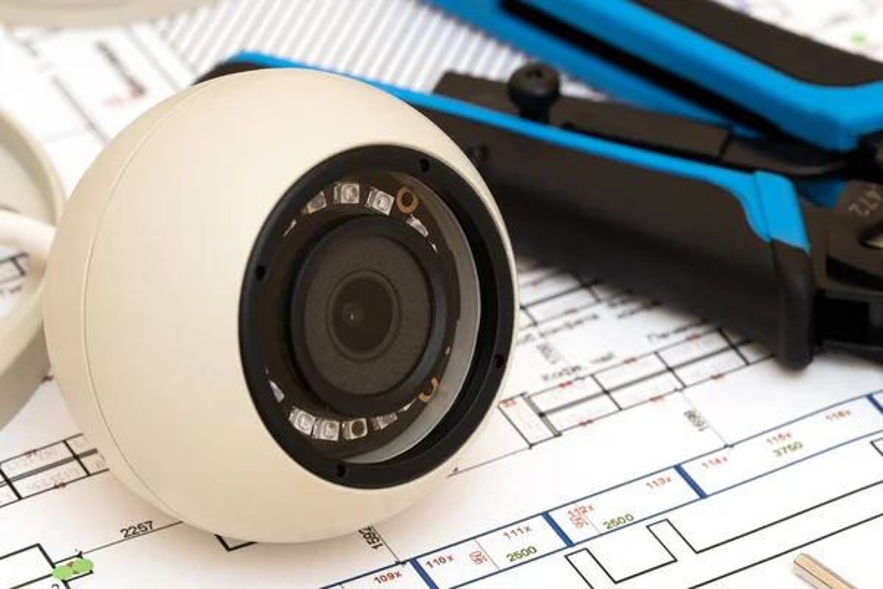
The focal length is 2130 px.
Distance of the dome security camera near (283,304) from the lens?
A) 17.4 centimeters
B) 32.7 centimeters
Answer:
B)
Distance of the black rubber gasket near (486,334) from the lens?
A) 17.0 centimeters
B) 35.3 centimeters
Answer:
B)
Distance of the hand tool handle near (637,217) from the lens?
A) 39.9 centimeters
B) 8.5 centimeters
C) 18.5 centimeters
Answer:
A)
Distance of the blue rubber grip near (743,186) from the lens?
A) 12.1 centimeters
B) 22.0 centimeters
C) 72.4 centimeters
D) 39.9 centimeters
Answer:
D)
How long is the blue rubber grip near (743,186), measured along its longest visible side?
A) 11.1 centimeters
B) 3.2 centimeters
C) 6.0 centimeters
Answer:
A)
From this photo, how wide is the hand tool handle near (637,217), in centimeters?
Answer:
2.5 centimeters
